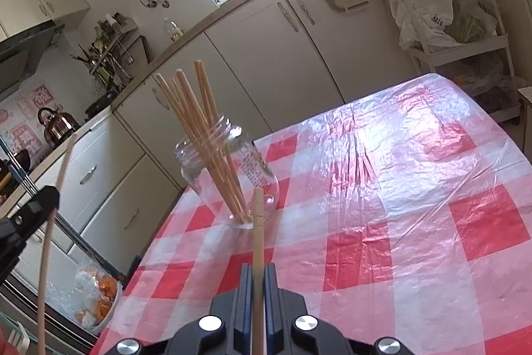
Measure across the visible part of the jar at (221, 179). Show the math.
True span ~ 7.9 cm
Edges: (198, 196), (260, 154)
Span in the image = sqrt((260 - 198)**2 + (196 - 154)**2) = 75 px
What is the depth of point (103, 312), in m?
0.696
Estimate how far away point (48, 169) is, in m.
0.936
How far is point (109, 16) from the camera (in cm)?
123.8
